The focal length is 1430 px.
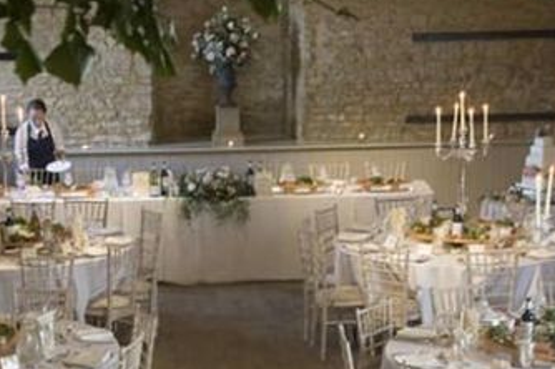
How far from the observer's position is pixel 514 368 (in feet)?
27.5

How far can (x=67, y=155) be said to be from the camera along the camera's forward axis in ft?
53.3

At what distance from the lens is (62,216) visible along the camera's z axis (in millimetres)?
13803

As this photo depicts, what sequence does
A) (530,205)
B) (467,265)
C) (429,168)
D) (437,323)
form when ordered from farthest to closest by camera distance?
(429,168), (530,205), (467,265), (437,323)

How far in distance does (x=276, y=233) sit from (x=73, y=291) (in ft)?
11.0

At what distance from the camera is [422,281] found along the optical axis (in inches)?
444

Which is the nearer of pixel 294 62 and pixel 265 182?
pixel 265 182

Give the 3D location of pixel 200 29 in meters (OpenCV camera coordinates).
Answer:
(-0.96, -1.92, 17.77)

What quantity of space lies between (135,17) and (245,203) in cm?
1074

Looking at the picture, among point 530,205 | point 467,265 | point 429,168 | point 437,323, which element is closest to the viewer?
point 437,323

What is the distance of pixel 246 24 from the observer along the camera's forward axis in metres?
17.4

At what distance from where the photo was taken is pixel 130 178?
47.7ft

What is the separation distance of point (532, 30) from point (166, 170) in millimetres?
4691

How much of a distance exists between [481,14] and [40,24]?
16.4ft

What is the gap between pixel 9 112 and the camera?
16468mm

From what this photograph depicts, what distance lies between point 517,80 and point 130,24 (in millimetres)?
13879

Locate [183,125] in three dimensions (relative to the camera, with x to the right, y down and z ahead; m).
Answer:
(-1.20, -0.75, 18.27)

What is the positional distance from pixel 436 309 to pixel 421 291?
1.09 m

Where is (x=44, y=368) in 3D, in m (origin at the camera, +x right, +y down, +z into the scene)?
(-1.38, 1.09, 8.41)

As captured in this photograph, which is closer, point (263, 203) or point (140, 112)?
point (263, 203)

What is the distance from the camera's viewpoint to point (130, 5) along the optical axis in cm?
323

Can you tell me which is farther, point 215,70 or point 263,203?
point 215,70

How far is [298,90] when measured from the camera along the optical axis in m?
17.1
